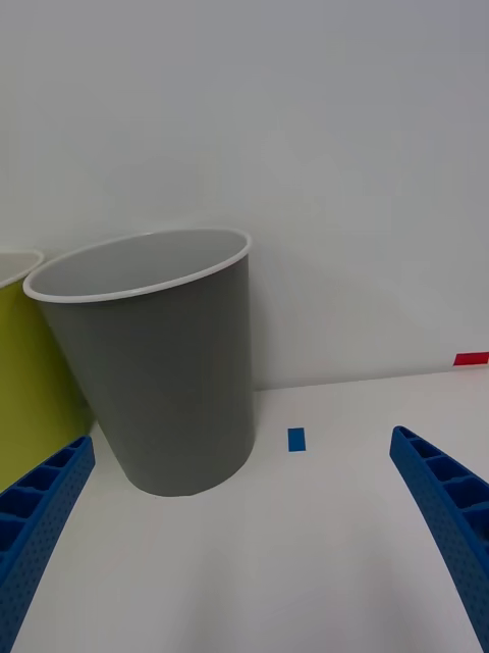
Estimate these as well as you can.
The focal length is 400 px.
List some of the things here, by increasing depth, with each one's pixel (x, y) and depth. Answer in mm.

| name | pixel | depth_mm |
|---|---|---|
| gray trash bin | [153, 330] | 302 |
| yellow-green trash bin | [43, 408] | 421 |

